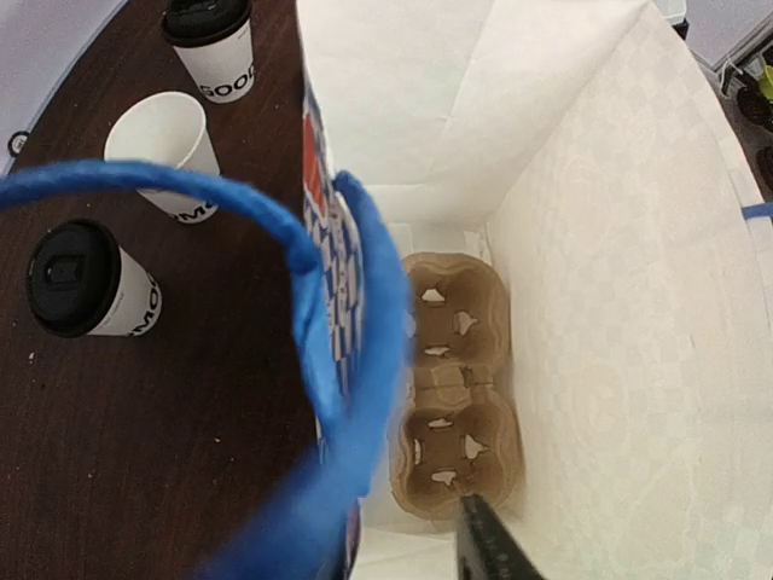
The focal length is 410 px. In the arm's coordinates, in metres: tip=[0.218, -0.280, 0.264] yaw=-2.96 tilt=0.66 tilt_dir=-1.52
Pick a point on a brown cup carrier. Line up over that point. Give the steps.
Brown cup carrier: at (454, 446)
Where the gripper would land: (368, 429)
Offset right in the image ≈ 0.078 m
Offset up in the image ≈ -0.015 m
Image right, in the arm's axes = (cos(yaw), sin(yaw)) = (cos(-2.96), sin(-2.96)) = (-0.984, -0.181)
Image up, in the arm's axes = (-sin(yaw), cos(yaw)) = (0.181, -0.984)
Move = offset right * image right + offset up * image up = 0.078 * (-0.984, -0.181) + (-0.015) * (0.181, -0.984) = (-0.079, 0.001) m
New position = tip + move = (0.218, -0.280) + (-0.079, 0.001) = (0.139, -0.279) m
Length of the move = sqrt((-0.079)^2 + 0.001^2) = 0.079 m
Lined up before moving (within 0.02 m)? 0.079 >= 0.02, so no
